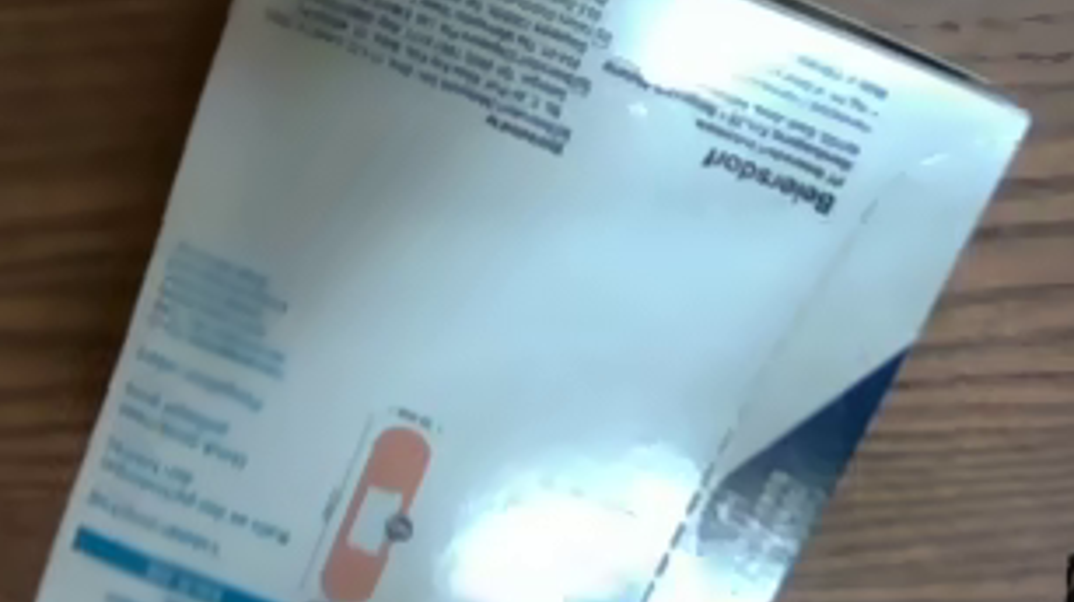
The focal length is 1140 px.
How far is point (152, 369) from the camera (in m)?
0.127
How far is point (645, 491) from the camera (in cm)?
12.7
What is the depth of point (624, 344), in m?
0.123
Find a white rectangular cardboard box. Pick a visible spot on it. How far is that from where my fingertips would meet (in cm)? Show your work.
Where the fingertips would meet: at (500, 585), depth ~ 9.5 cm
White rectangular cardboard box: at (530, 337), depth ~ 12.3 cm
Forward = object depth - fingertip depth = 12.3 - 9.5 = 2.8 cm
Right of the fingertips ~ 0.3 cm
Down from the fingertips ~ -1.7 cm
Total distance = sqrt(forward**2 + right**2 + down**2) = sqrt(2.8**2 + 0.3**2 + (-1.7)**2) = 3.3 cm
